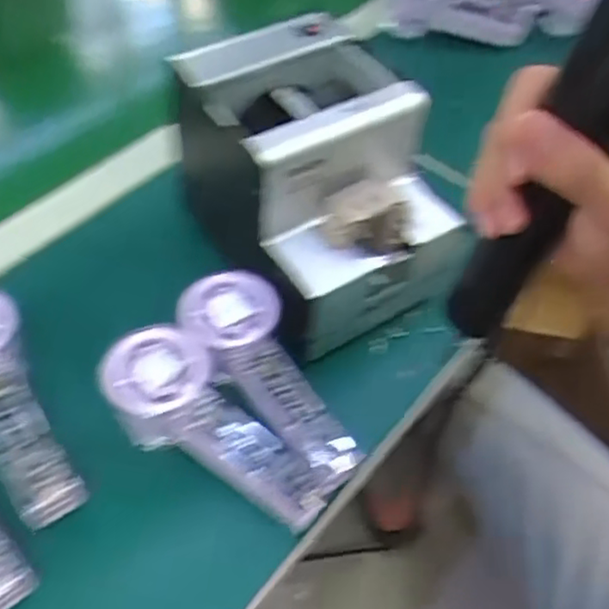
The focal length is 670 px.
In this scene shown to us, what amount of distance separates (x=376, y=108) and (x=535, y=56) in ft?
1.51

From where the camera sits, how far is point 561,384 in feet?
4.11

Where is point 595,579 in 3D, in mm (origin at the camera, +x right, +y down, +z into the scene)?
(252, 238, 598)

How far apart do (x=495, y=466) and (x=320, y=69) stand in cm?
42.3

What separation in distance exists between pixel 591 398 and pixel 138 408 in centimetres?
108.5

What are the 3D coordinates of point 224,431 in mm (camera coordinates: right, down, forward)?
(-46, 73, 393)

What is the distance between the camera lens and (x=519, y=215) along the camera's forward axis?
286 mm

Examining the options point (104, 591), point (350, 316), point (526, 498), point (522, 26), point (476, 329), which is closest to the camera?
point (476, 329)

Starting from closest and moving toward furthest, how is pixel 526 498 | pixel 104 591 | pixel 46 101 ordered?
pixel 104 591
pixel 526 498
pixel 46 101

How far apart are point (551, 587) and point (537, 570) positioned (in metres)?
0.02

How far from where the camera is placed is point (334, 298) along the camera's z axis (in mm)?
421

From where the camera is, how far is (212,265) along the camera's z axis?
0.52 m

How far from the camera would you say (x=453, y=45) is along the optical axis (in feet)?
2.40

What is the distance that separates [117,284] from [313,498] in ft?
0.80

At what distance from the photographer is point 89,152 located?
1229mm

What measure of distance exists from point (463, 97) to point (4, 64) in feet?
2.80

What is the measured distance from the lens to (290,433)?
403mm

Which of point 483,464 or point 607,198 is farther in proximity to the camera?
point 483,464

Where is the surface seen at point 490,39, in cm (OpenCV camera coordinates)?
(20.7, -29.5, 73.6)

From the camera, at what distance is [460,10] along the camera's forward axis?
725 mm

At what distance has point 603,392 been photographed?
1257mm

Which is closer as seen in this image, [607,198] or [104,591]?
[607,198]

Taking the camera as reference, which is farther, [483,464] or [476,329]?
[483,464]
